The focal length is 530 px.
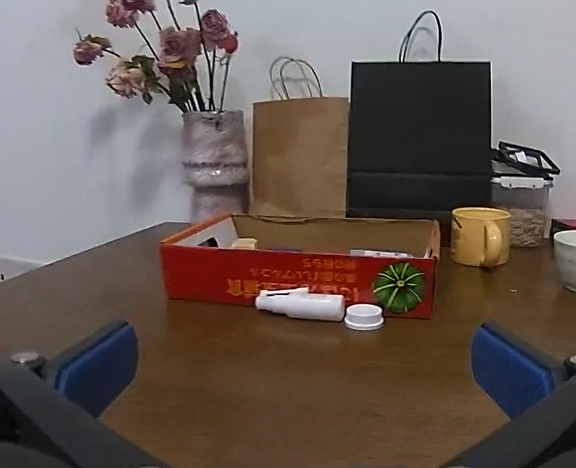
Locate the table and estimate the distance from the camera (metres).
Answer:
(234, 371), 0.461 metres

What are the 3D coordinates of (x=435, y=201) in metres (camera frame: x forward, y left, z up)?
(0.904, -0.258, 0.055)

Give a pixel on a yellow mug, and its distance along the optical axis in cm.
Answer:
(479, 236), 76.2 cm

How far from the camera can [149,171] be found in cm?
121.3

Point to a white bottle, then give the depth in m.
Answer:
(301,304), 0.579 m

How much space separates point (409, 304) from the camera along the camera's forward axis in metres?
0.576

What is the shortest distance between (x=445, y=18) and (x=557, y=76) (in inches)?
9.80

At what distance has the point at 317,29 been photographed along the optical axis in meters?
1.021

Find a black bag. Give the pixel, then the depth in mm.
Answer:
(420,137), 894 mm

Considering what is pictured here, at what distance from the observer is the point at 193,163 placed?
1.029 m

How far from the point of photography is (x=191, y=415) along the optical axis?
1.271 ft

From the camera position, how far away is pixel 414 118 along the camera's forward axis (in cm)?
89.3

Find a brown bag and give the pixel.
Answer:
[301, 155]

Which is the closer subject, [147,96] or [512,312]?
[512,312]

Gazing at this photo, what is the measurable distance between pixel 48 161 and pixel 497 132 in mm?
1106

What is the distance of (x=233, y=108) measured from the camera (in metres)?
1.113

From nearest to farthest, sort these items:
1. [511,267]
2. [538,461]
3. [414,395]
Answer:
[538,461] → [414,395] → [511,267]

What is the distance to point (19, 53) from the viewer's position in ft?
4.195

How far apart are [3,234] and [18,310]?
0.972 meters

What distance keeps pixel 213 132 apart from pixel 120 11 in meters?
0.310

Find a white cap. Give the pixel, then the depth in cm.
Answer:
[364,318], 55.4 cm

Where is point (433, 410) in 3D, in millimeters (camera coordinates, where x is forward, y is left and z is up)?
(384, -111, -138)
